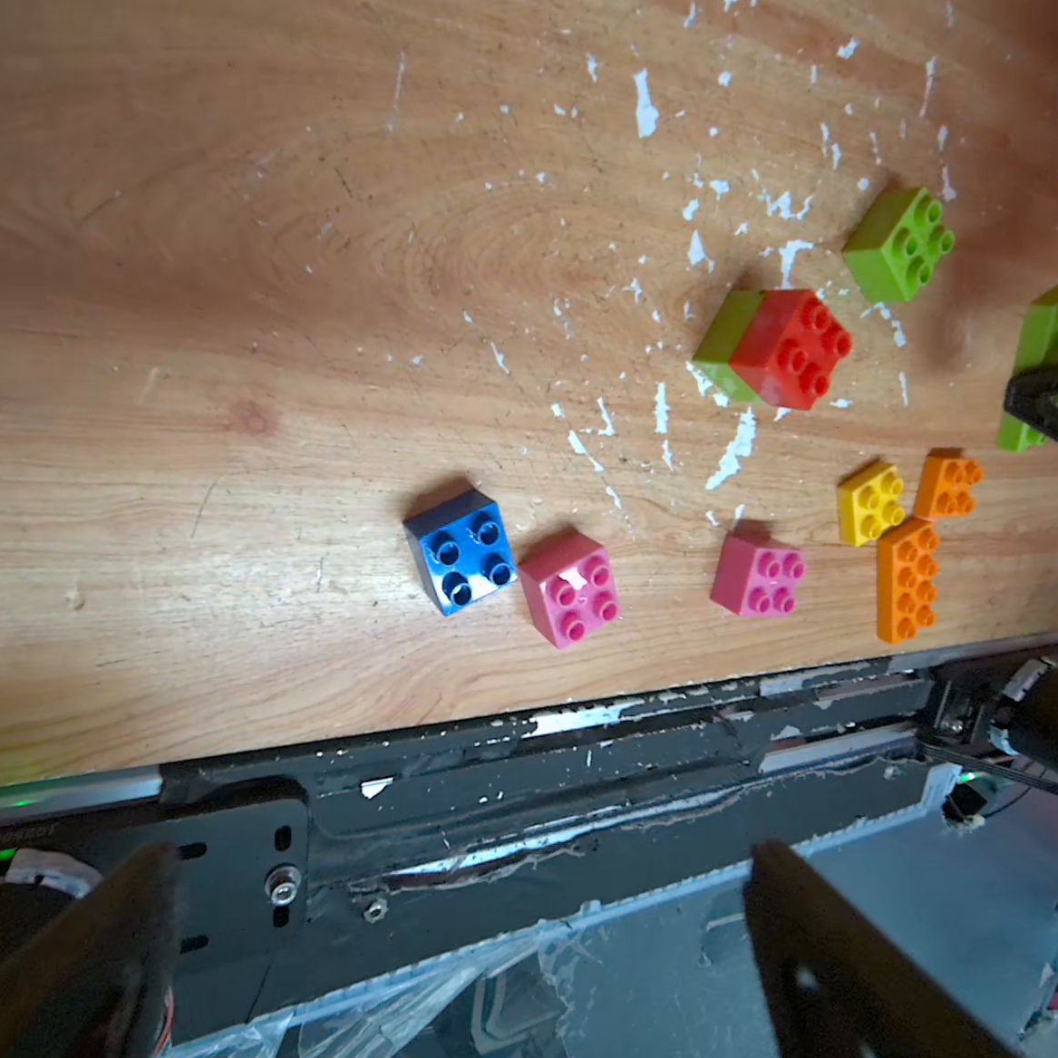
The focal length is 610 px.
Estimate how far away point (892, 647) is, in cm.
37.6
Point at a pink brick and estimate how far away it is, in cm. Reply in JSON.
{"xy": [568, 576], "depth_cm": 24.1}
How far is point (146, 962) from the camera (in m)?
0.092
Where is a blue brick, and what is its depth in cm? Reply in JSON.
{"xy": [460, 541], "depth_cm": 21.8}
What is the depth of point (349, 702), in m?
0.239
